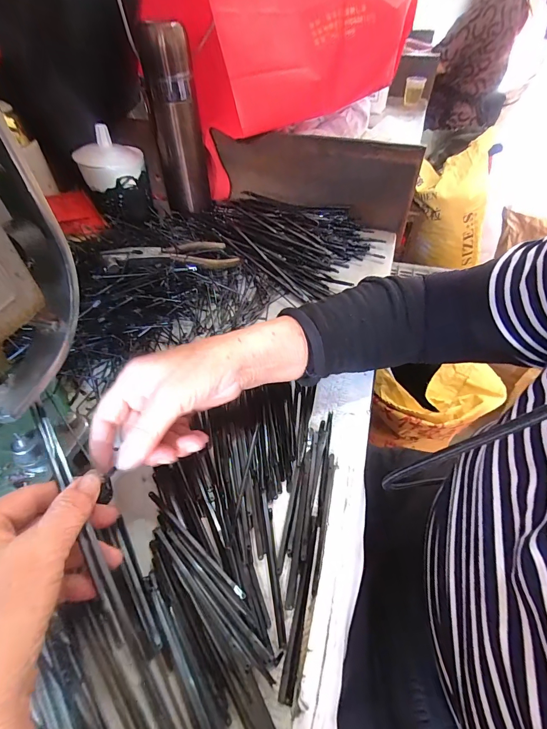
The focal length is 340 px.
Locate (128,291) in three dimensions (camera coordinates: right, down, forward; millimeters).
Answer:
(-152, -76, 361)

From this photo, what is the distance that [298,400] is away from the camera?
1.053 feet

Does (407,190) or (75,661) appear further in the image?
(407,190)

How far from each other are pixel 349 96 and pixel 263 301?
0.440 meters

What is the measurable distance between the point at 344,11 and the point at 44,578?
75.5cm

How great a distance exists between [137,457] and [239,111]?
0.524 m

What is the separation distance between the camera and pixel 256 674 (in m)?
0.195

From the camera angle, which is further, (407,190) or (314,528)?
(407,190)

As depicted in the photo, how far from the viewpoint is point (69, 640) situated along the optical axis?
0.203 metres

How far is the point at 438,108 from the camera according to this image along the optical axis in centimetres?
163.3

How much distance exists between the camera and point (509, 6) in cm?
141.8

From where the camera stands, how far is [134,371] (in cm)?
24.6

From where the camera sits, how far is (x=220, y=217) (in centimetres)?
50.4

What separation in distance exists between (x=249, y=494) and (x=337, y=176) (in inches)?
18.16

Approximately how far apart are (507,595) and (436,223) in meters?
1.525

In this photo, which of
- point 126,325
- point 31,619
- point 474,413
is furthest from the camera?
point 474,413

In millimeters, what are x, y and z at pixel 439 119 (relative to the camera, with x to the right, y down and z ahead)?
(819, -1212, 1706)

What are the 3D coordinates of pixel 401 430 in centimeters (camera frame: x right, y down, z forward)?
(24.3, 12.5, 65.5)

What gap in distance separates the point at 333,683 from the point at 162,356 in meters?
0.222

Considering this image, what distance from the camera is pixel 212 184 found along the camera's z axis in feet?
1.828

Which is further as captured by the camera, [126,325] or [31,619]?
[126,325]

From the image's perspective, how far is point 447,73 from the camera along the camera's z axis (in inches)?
58.51

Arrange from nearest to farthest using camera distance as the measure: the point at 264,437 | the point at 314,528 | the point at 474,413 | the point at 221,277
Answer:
the point at 314,528
the point at 264,437
the point at 221,277
the point at 474,413
